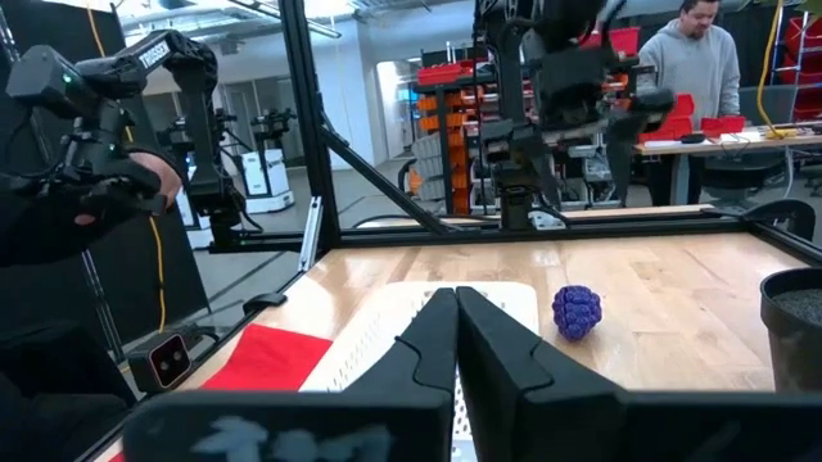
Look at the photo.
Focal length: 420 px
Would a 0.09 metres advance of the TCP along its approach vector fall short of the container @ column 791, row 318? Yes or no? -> yes
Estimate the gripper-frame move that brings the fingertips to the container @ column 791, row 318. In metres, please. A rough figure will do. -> 0.23 metres to the right, 0.09 metres down, 0.13 metres forward
